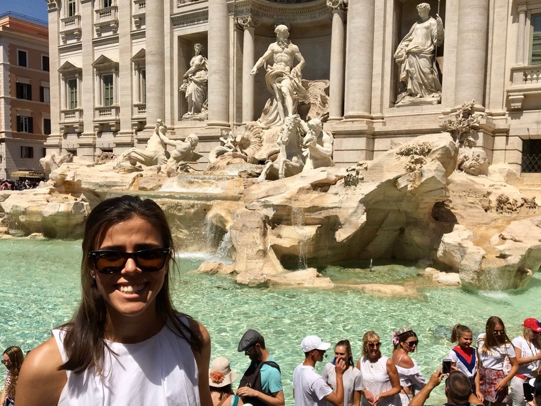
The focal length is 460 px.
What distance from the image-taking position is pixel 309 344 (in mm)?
2900

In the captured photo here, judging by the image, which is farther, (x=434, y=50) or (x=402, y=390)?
(x=434, y=50)

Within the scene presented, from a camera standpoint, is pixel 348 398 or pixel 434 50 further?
pixel 434 50

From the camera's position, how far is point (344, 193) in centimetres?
863

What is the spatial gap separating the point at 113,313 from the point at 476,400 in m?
2.32

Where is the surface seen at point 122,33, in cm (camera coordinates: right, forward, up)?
(-630, 1973, 722)

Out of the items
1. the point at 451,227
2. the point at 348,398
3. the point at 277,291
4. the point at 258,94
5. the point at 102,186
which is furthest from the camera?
the point at 258,94

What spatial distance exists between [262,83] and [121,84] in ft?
22.0

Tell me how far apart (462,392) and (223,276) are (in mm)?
5676

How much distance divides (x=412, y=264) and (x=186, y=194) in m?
4.82

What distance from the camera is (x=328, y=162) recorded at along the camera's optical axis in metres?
10.6

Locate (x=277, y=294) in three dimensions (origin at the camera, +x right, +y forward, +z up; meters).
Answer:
(0.11, 6.80, -1.34)

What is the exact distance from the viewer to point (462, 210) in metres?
9.41

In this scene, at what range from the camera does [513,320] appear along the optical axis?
19.1 feet

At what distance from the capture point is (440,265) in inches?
340

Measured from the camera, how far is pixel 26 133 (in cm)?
3014

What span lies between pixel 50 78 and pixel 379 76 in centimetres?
1674

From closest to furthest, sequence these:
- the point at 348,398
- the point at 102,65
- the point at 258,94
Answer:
the point at 348,398
the point at 258,94
the point at 102,65

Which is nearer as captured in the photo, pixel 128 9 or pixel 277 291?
pixel 277 291

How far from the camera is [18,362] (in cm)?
307

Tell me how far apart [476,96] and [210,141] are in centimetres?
863

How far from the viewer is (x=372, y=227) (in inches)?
366

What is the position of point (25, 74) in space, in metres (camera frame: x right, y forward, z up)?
(-15.88, 29.94, 8.33)
